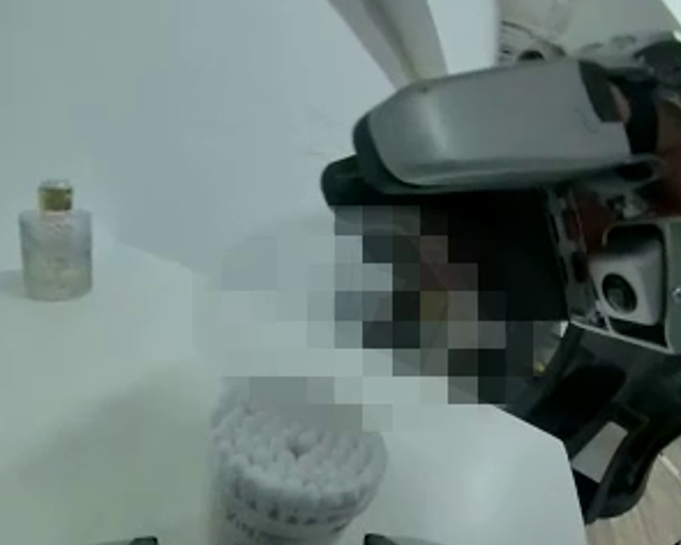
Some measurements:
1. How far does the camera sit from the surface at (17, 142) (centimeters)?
roughly 29.1 centimeters
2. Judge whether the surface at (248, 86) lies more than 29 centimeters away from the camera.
yes
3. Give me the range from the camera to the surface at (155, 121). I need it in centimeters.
roughly 47.6 centimeters
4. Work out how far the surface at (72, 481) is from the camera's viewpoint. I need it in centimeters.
roughly 11.2 centimeters
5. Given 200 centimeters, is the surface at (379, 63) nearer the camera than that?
yes
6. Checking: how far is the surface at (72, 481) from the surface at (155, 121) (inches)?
roughly 20.1 inches
